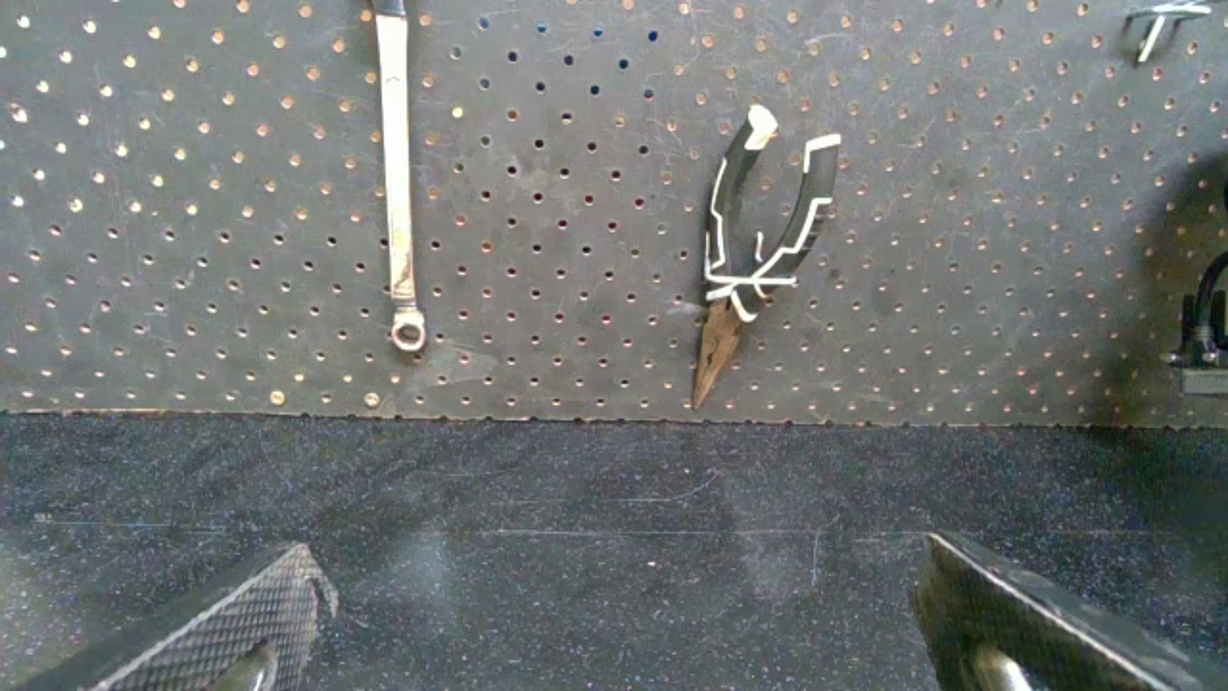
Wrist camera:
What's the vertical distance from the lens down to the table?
23.3 cm
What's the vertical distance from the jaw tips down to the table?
15.2 cm
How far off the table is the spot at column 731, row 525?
0.0 cm
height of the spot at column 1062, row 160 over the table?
16.5 cm
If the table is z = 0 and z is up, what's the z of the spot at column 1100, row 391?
2.8 cm
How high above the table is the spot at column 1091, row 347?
5.8 cm
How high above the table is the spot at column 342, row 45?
19.5 cm
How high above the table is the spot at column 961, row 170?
15.7 cm
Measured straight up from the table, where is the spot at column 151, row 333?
5.0 cm
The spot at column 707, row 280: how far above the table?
9.4 cm
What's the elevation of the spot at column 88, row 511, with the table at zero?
0.0 cm
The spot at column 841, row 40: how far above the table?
21.2 cm
